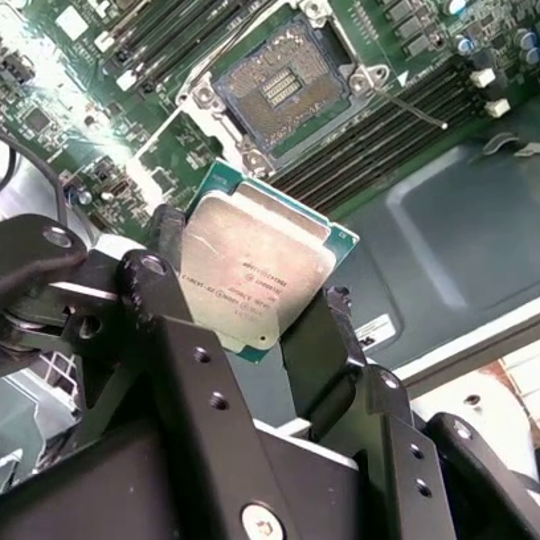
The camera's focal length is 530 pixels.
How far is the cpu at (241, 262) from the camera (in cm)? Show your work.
Physical size ≈ 4.2 cm
Opposite edges: (182, 229), (310, 302)
Size in the image = √((310 - 182)² + (302 - 229)²) = 147 px
Depth = focal length · physical size / size in the image = 530 · 4.2 / 147 = 15.1 cm
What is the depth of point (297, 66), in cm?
28.1
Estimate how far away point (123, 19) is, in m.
0.27
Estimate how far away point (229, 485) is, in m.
0.07
